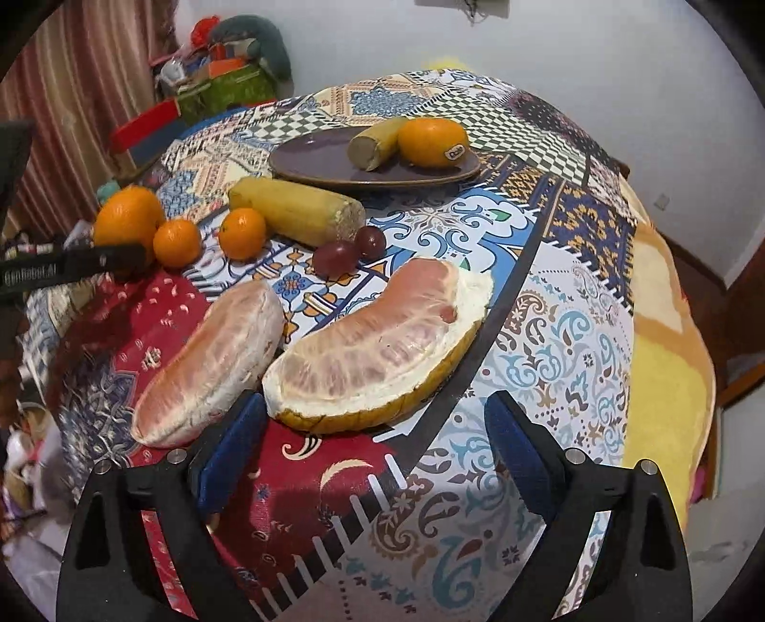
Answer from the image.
Can I get the width of the rind-backed pomelo wedge located at (378, 358), in millimeters? No need to be exact.
=> 45
Work out how far the rind-backed pomelo wedge located at (378, 358) is from the camera's viewpoint. Measure in millimeters. No need to be exact.
=> 106
